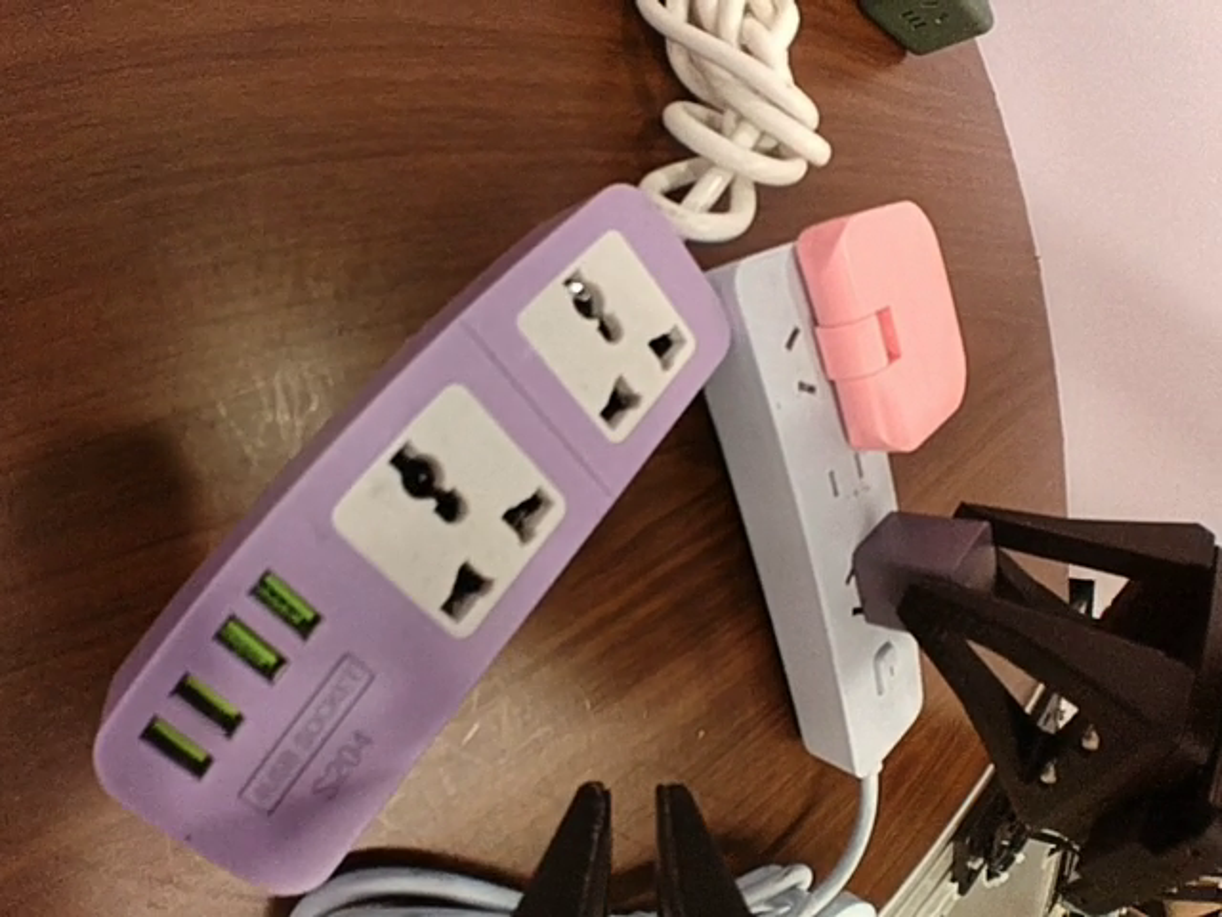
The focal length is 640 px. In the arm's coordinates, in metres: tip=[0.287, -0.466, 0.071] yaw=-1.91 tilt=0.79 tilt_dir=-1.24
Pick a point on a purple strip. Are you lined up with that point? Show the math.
Purple strip: at (422, 554)
Going straight down, the gripper lands at: (469, 706)
Gap right in the image ~ -0.022 m
Gap up in the image ~ 0.040 m
Image right, in the arm's axes = (cos(yaw), sin(yaw)) = (cos(-1.91), sin(-1.91)) = (-0.333, -0.943)
Image up, in the arm's axes = (-sin(yaw), cos(yaw)) = (0.943, -0.333)
Move = gap right * image right + gap up * image up = -0.022 * (-0.333, -0.943) + 0.040 * (0.943, -0.333) = (0.045, 0.007) m
Target = tip + move = (0.287, -0.466) + (0.045, 0.007) = (0.332, -0.459) m
Distance to move = sqrt(0.045**2 + 0.007**2) = 0.046 m
Lined up (within 0.02 m)? 0.046 >= 0.02, so no
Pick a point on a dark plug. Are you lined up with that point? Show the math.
Dark plug: at (917, 566)
Going straight down, the gripper lands at: (469, 706)
Gap right in the image ~ 0.100 m
Gap up in the image ~ 0.031 m
Image right, in the arm's axes = (cos(yaw), sin(yaw)) = (cos(-1.91), sin(-1.91)) = (-0.333, -0.943)
Image up, in the arm's axes = (-sin(yaw), cos(yaw)) = (0.943, -0.333)
Move = gap right * image right + gap up * image up = 0.100 * (-0.333, -0.943) + 0.031 * (0.943, -0.333) = (-0.004, -0.105) m
Target = tip + move = (0.287, -0.466) + (-0.004, -0.105) = (0.283, -0.571) m
Distance to move = sqrt((-0.004)**2 + (-0.105)**2) = 0.105 m
Lined up (within 0.02 m)? 0.105 >= 0.02, so no
